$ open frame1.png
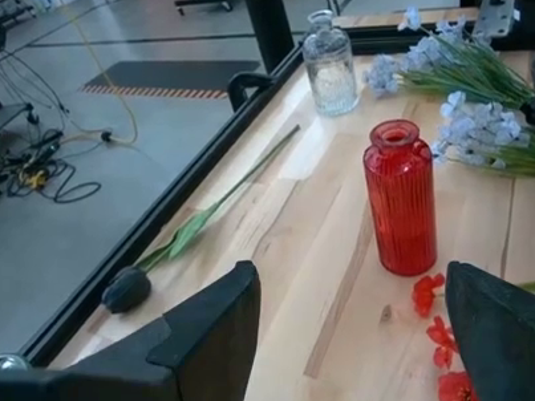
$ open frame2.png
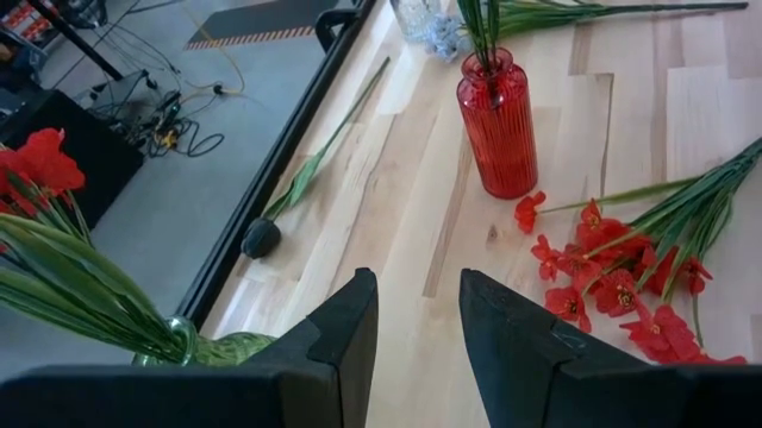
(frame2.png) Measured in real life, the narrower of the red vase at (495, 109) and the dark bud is the dark bud.
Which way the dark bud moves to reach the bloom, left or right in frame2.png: right.
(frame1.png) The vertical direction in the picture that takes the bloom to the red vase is up.
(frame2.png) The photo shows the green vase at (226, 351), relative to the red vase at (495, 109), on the left.
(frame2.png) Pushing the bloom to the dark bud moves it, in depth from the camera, farther
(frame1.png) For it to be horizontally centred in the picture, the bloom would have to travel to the left.
